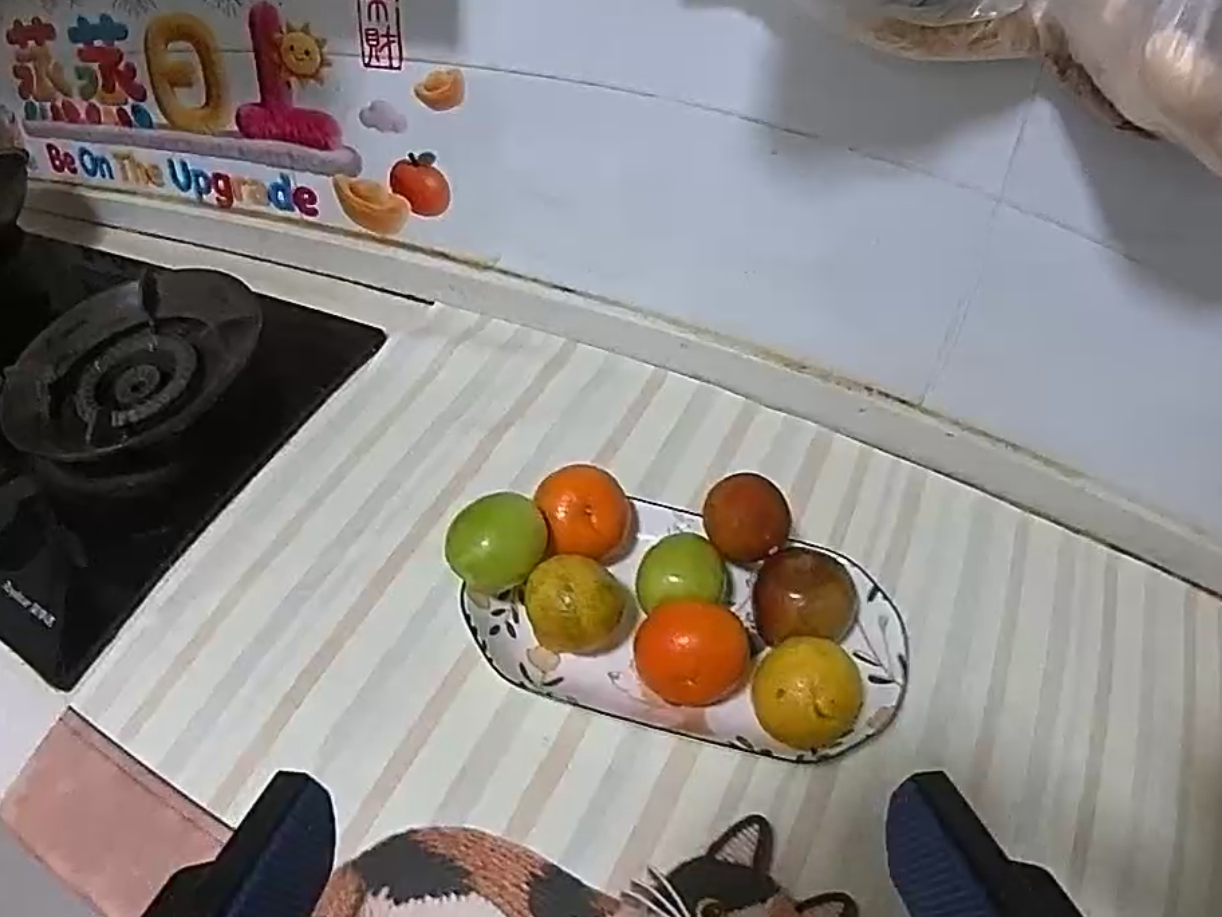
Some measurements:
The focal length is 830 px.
To slide the dark red apple near 803,593 horizontally in the image until it touches the green apple near 495,538, which way does the dark red apple near 803,593 move, right or left? Answer: Left.
If a robot sorting these two by position mixed up its rule and ordered them right-to-left instead of left-to-right, which comes first, the yellow citrus or the green apple near 495,538? Answer: The yellow citrus.
To centre the yellow citrus in the next shot, should the wrist yaw right or left? Answer: Right.
